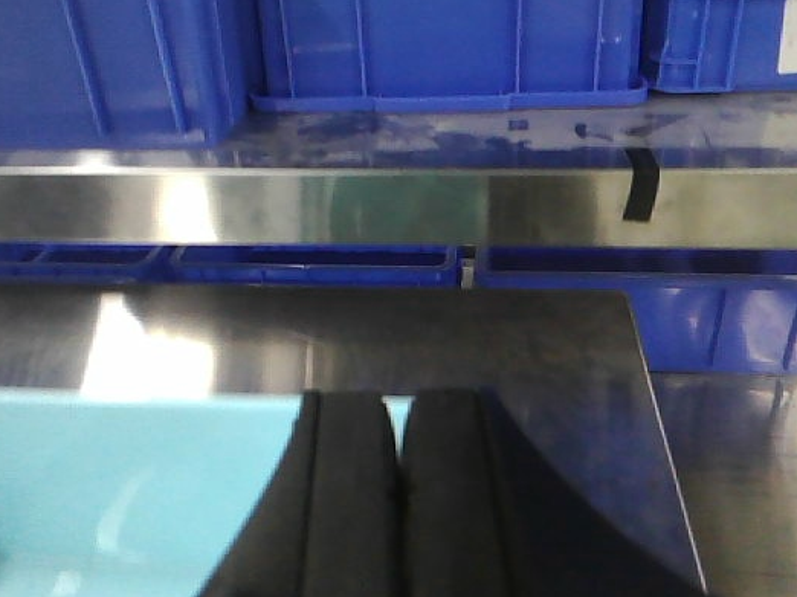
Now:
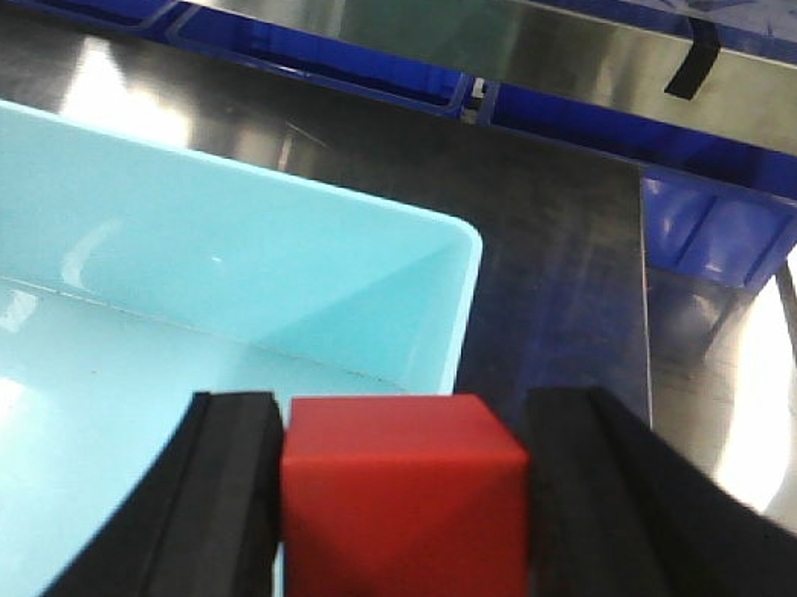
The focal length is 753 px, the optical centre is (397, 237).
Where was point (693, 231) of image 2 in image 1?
[716, 326]
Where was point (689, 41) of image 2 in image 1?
[629, 172]
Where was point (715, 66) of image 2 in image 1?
[660, 187]
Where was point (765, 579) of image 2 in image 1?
on the gripper
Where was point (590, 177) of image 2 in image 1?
[580, 313]
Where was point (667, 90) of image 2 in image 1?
[626, 218]
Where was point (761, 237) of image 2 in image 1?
[786, 317]
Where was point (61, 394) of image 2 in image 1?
out of view
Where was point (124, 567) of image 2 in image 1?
on the gripper
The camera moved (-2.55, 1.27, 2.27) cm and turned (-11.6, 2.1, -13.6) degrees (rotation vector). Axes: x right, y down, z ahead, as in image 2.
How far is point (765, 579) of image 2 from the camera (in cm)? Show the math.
In image 1: it moves with the camera, so can't triangulate
Estimated depth ≈ 6.6 cm
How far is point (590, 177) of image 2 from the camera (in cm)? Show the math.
In image 1: (580, 313)
Lens distortion: small
Without the rotation = (580, 313) rotated by (11.6, -2.1, 13.6) degrees = (546, 199)
Parallax in x = 546 − 590 = -44 px
Pixels from centre = 546 − 397 = 149 px
Depth = (focal length × move right − pixels from centre × move ahead) ÷ parallax = (753 × (-2.55) − 149 × 2.27) ÷ (-44) = (-1920.15 − 338.23) ÷ (-44) = -2258.38 ÷ (-44) = 51.3 cm
